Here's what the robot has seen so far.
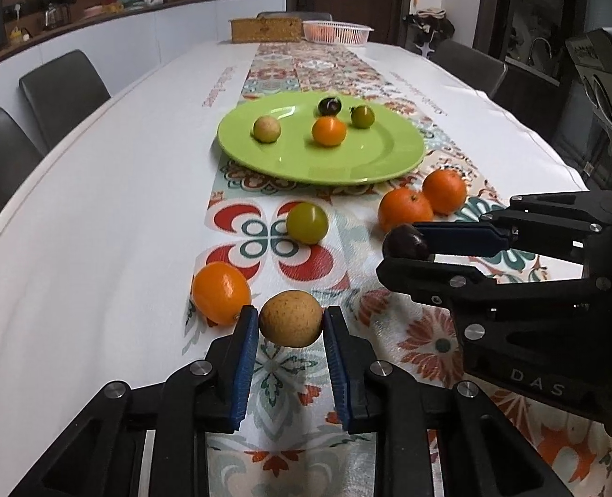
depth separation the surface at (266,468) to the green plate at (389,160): 15.3 centimeters
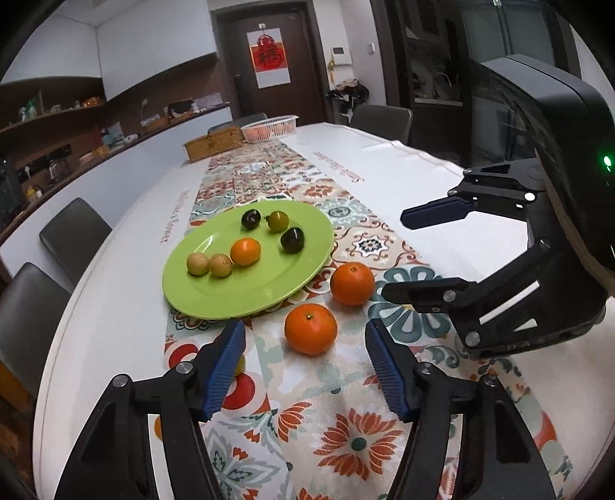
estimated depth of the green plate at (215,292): 24.6 centimeters
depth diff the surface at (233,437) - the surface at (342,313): -7.4 centimeters
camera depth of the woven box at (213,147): 90.5 centimeters
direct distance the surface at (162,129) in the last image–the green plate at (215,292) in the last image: 200.6 centimeters
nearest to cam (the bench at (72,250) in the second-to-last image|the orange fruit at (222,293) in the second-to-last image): the orange fruit
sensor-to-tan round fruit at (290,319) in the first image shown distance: 11.4 centimeters
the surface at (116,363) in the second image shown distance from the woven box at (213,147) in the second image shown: 96.6 centimeters
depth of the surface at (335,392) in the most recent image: 15.4 centimeters
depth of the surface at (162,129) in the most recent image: 148.6 centimeters
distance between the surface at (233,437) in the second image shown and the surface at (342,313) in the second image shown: 14.1 centimeters
